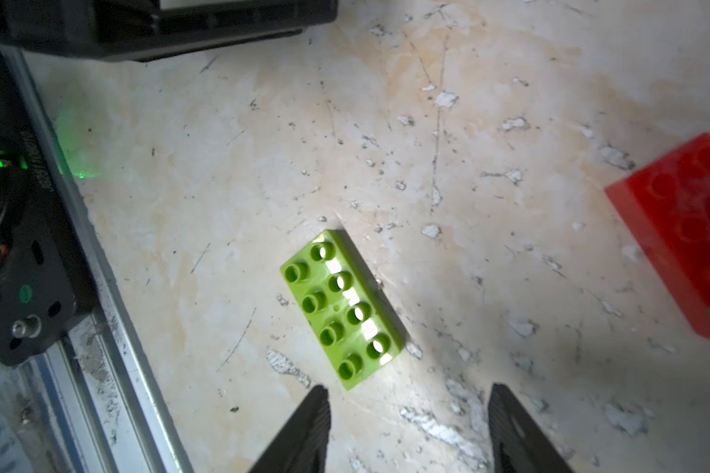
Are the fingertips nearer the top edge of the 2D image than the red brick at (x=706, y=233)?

No.

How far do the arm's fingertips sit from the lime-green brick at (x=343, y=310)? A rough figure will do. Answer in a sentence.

The lime-green brick at (x=343, y=310) is located 5 cm from the end effector's fingertips.

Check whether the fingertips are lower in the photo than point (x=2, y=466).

No.

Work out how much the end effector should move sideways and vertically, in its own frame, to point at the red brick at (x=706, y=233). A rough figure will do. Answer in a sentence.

The sideways and vertical offset from the gripper's axis to the red brick at (x=706, y=233) is 10 cm to the right and 4 cm up.

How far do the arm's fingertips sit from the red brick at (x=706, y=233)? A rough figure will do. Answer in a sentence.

The red brick at (x=706, y=233) is located 11 cm from the end effector's fingertips.

